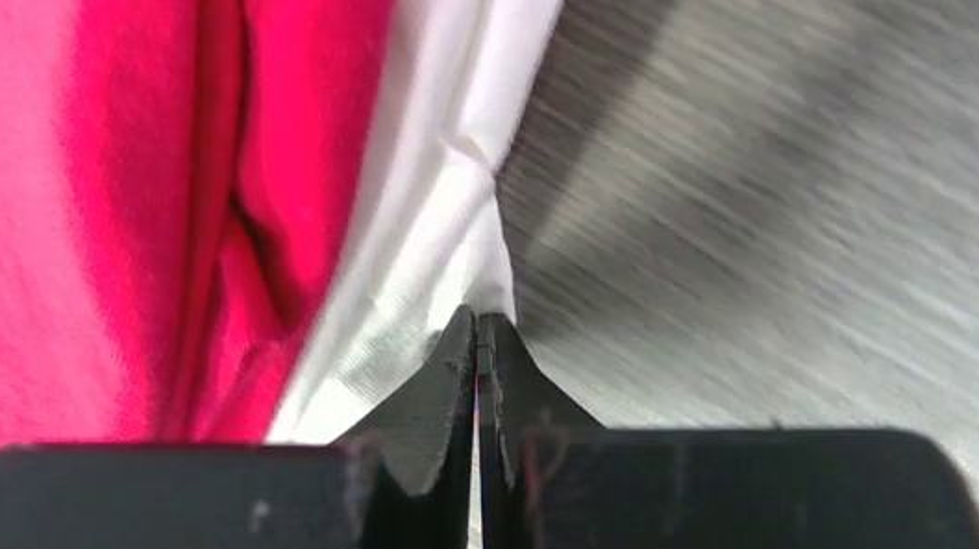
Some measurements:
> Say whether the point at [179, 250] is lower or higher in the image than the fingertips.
Higher.
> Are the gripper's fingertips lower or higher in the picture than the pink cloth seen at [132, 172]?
Lower.
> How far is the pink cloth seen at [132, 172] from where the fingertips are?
~8.8 cm.
